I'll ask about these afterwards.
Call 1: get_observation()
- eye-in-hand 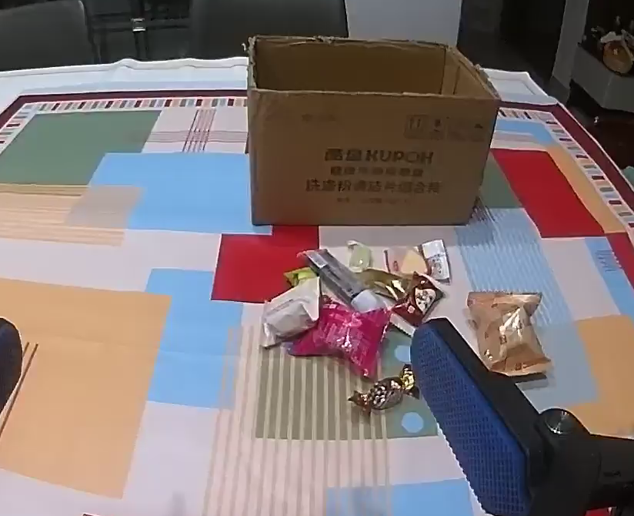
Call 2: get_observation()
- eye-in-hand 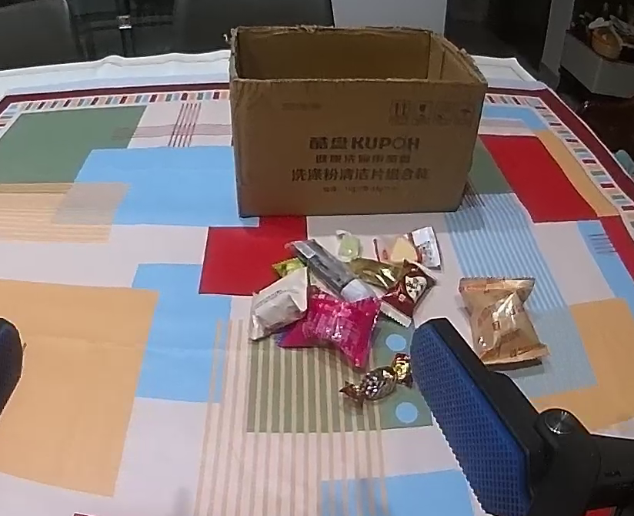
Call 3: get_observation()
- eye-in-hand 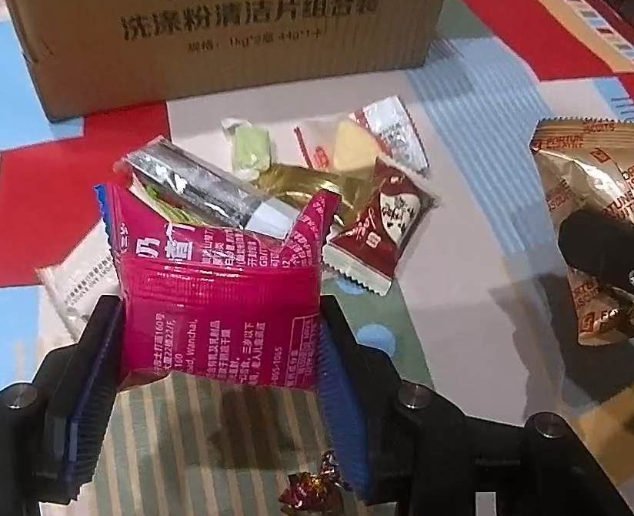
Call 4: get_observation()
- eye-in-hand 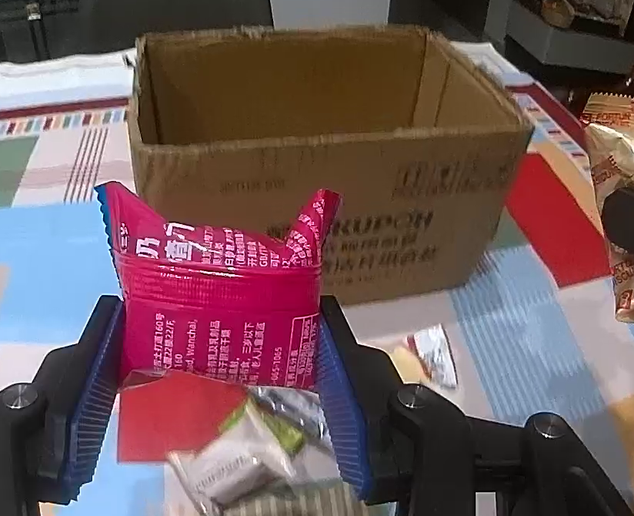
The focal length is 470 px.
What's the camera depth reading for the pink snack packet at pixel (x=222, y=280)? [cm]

Depth: 9.8 cm.

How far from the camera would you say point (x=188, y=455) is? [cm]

25.8 cm or so.

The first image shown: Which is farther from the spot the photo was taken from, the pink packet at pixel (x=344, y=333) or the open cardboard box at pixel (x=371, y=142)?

I'd go with the open cardboard box.

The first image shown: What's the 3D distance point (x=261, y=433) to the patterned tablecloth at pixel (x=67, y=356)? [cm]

About 16.9 cm, straight-line.

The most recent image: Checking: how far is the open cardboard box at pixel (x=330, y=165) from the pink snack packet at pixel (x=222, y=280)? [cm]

Somewhere around 14.8 cm.

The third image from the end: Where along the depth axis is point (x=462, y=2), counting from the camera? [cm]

That's 323.2 cm.

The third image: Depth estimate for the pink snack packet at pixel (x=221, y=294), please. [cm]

It's roughly 9.9 cm from the lens.

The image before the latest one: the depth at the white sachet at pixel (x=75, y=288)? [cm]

The depth is 16.6 cm.

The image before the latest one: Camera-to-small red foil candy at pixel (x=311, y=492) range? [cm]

Roughly 14.4 cm.

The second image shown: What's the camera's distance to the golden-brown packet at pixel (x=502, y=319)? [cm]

35.1 cm or so.

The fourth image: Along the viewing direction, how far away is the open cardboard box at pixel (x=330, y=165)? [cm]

I'd say 23.4 cm.

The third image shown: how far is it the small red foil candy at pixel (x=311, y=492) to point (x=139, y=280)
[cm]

Estimated: 9.5 cm.

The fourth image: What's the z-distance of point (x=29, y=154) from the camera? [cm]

Its depth is about 42.7 cm.

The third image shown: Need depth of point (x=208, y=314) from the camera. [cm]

Around 9.8 cm.

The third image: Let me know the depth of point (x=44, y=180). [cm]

I'd say 20.4 cm.

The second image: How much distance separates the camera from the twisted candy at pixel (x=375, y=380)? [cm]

I'd estimate 33.0 cm.

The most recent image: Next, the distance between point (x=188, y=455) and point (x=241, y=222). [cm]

Looks like 14.2 cm.

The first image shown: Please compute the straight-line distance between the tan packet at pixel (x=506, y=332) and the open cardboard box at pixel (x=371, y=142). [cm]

That's roughly 20.1 cm.

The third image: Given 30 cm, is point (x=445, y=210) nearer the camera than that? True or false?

True.

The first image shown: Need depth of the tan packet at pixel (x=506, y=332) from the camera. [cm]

Depth: 35.6 cm.

